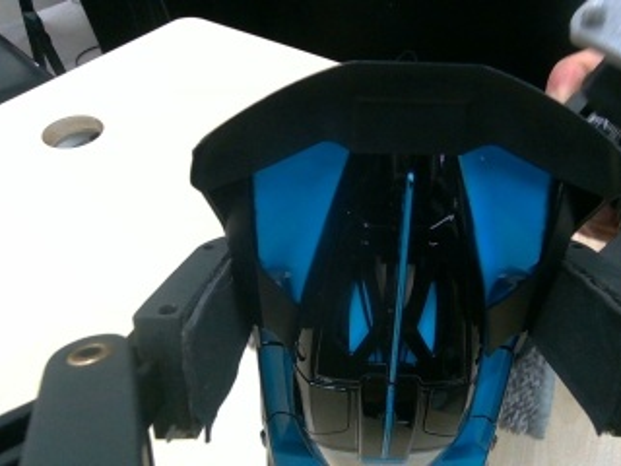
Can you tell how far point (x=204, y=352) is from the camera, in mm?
72 mm
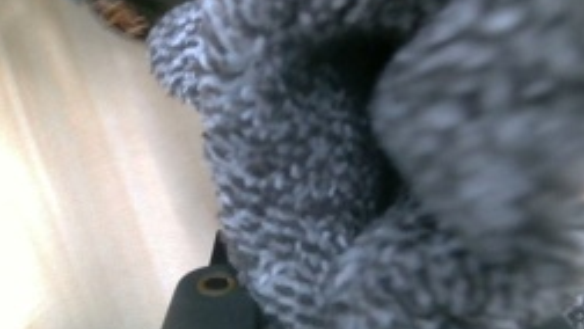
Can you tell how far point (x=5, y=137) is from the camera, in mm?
163 mm
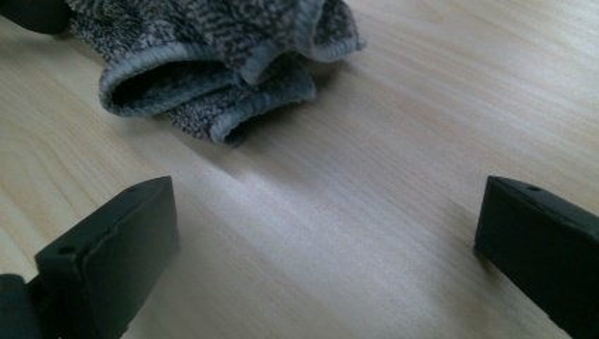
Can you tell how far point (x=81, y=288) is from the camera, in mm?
51 mm
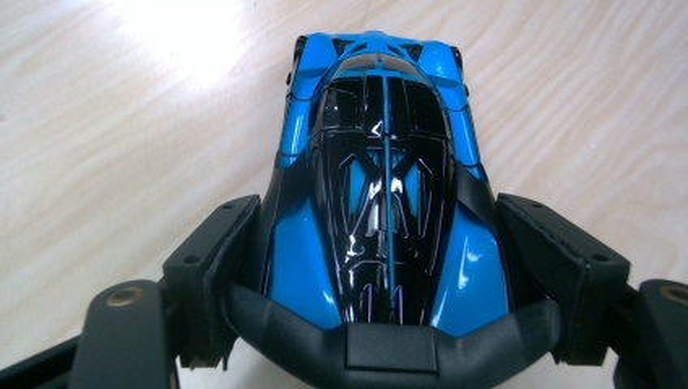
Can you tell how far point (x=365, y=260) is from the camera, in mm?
74 mm
